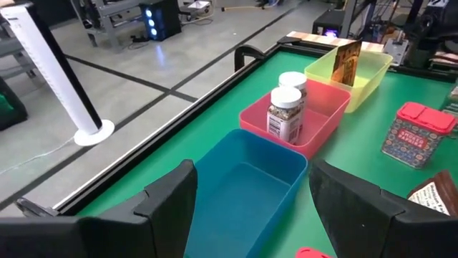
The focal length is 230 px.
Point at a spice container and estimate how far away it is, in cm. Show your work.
Pixel: (283, 111)
Edge pixels: (268, 112), (299, 116)
Apparent size = √((299 − 268)² + (116 − 112)²) = 31 px
Actual size ≈ 5.1 cm
Depth = focal length × actual size ÷ apparent size = 230 × 5.1 ÷ 31 = 37.8 cm
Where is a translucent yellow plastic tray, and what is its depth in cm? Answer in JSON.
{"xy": [374, 61], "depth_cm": 61.8}
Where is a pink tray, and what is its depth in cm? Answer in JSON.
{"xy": [328, 99], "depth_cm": 49.5}
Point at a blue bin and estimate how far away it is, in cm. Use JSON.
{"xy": [250, 170], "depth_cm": 41.0}
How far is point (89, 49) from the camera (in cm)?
374.9
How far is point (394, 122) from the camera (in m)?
0.391
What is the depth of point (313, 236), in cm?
31.1
